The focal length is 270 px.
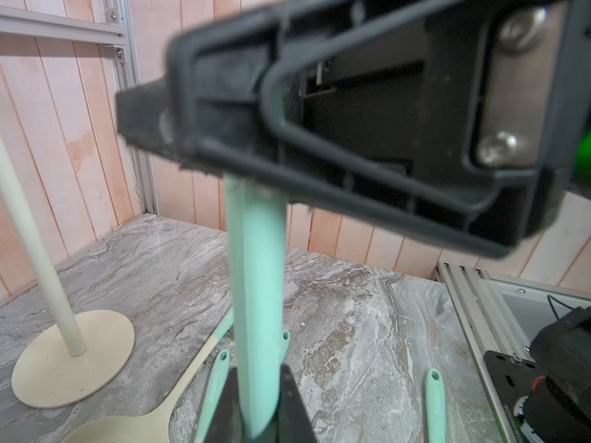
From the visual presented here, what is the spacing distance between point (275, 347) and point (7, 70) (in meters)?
0.589

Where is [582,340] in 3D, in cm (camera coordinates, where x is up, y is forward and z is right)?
(-10.5, 29.1, 26.8)

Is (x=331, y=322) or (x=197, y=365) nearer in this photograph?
(x=197, y=365)

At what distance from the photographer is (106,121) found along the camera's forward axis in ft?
1.786

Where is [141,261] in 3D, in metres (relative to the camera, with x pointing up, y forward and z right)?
(-0.073, 0.500, -0.304)

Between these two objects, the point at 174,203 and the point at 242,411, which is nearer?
the point at 242,411

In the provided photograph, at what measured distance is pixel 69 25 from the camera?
416 mm

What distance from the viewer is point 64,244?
49.0 cm

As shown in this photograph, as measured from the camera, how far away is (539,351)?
0.312m

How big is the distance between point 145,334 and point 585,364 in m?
0.490

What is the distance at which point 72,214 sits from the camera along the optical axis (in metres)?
0.498

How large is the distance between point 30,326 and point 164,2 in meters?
0.587

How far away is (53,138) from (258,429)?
0.602 meters

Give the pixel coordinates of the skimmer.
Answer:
[256,270]

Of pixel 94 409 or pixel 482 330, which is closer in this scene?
pixel 94 409

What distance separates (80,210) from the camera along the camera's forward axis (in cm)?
51.4

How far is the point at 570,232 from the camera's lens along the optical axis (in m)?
0.557

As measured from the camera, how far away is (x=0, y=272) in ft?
1.286
